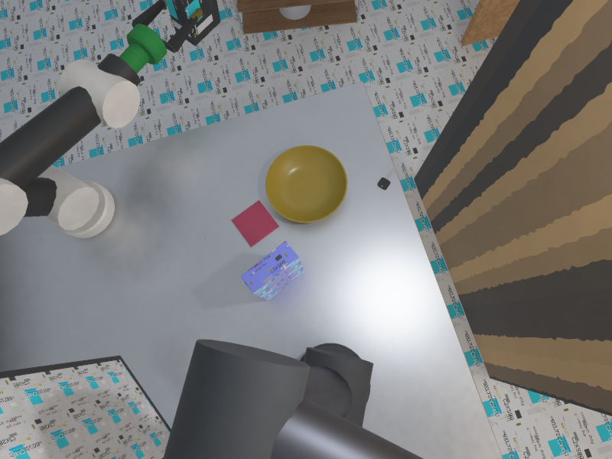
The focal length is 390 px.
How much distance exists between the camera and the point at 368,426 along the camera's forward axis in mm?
727

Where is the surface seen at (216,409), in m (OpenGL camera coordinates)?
(-0.071, -0.143, -0.310)

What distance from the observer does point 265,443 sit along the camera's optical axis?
312 mm

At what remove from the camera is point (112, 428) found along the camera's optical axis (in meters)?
0.528

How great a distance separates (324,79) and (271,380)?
182.7 centimetres

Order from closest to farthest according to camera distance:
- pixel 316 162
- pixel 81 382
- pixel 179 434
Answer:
1. pixel 179 434
2. pixel 81 382
3. pixel 316 162

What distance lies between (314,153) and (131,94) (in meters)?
0.375

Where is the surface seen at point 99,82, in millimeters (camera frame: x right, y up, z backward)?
(-372, 266, -706)

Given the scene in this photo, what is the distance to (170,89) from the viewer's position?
1.955 meters

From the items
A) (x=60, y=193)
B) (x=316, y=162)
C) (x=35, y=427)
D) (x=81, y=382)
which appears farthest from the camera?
(x=316, y=162)

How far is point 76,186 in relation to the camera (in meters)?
0.735

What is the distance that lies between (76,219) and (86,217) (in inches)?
0.95

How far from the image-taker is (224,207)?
844 millimetres

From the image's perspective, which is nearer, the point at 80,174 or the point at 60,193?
the point at 60,193

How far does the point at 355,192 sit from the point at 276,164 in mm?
178

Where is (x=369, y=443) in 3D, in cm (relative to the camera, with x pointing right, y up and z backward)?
(5.6, -18.7, -34.3)

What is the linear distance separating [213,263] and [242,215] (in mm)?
119

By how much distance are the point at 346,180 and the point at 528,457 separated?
1409 millimetres

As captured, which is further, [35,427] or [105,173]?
[105,173]

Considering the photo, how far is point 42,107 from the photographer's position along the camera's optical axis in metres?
1.965

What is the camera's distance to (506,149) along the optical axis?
1001mm

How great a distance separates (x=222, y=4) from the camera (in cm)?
206.4
